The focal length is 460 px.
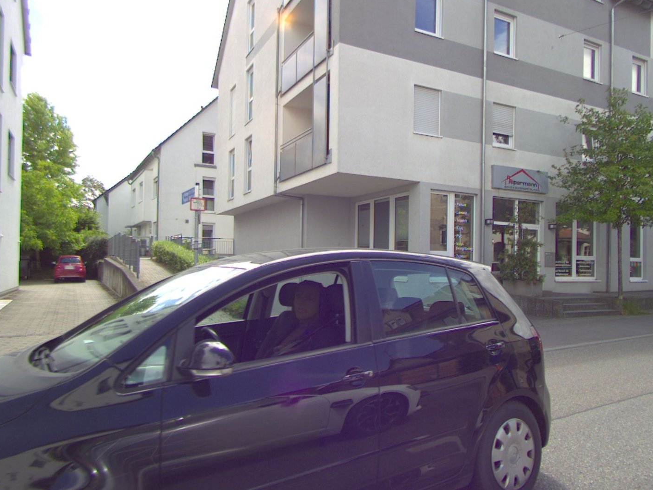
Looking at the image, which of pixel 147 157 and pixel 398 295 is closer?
pixel 398 295

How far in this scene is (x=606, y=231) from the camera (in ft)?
57.9

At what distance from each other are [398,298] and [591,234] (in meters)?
17.6

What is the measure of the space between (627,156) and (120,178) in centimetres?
4140

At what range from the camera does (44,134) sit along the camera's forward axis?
3423 cm

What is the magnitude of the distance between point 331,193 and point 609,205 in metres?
8.71

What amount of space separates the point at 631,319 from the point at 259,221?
13822 millimetres

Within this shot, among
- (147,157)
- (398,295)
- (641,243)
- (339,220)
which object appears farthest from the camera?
(147,157)

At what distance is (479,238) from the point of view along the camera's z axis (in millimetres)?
14448

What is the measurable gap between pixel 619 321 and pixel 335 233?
885cm

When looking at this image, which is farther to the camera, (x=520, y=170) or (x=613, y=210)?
(x=520, y=170)

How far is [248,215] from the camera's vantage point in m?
21.7

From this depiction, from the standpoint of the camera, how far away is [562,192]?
16500mm

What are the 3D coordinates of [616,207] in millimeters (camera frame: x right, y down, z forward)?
(8939, -1104, 14576)

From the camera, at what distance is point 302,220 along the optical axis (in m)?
16.2

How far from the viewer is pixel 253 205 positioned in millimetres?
20685

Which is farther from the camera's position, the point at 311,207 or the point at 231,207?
the point at 231,207

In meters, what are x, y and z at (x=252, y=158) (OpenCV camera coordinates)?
(-2.99, -3.32, 18.22)

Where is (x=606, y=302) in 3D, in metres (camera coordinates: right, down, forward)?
(8.33, 1.66, 13.99)

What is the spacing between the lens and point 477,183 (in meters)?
14.6

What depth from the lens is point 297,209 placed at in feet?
54.5

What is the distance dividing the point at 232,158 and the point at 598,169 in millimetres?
14361

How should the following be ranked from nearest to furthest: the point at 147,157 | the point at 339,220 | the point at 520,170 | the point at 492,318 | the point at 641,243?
the point at 492,318, the point at 520,170, the point at 339,220, the point at 641,243, the point at 147,157
